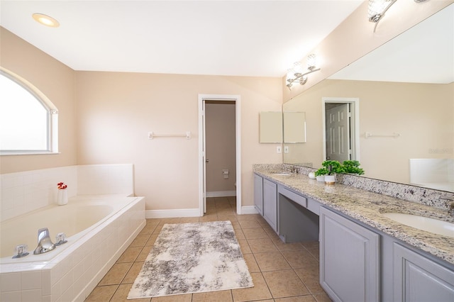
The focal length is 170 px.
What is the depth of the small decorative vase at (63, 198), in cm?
220.3
